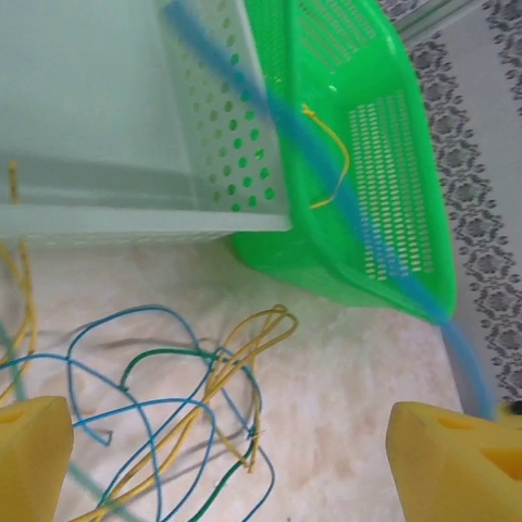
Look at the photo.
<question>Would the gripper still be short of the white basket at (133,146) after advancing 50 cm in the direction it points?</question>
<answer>nope</answer>
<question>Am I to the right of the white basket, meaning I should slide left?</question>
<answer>yep</answer>
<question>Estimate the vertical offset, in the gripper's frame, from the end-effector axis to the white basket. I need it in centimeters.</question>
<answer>up 1.4</answer>
